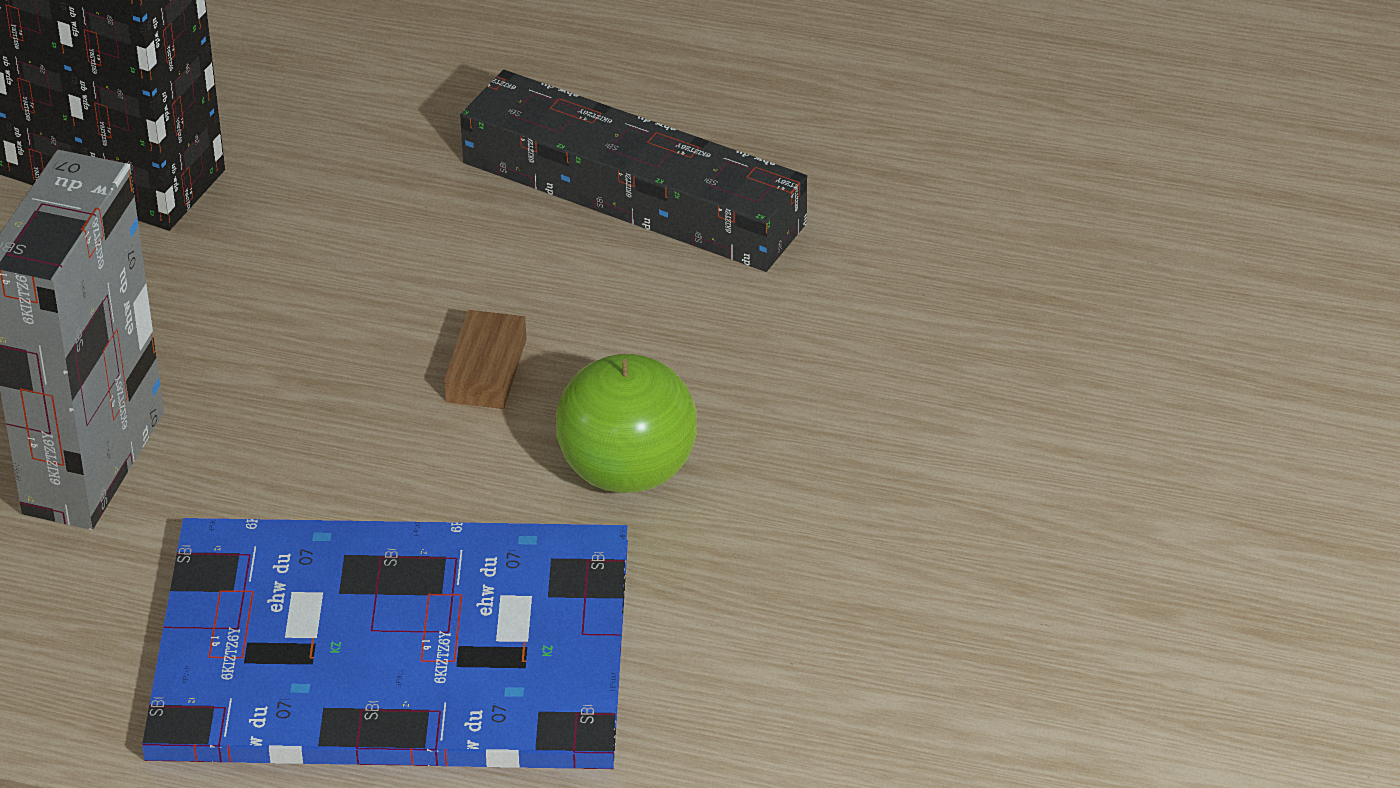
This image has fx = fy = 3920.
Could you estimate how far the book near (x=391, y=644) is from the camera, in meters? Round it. Roughly 1.9 m
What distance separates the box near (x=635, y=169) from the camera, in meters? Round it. Roughly 2.2 m
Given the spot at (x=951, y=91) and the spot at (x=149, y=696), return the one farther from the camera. The spot at (x=951, y=91)
